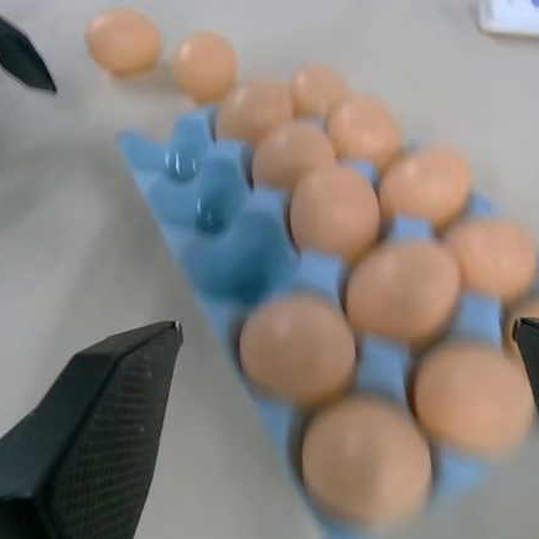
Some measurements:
the tan egg near (366, 457) aperture needed: 41 millimetres
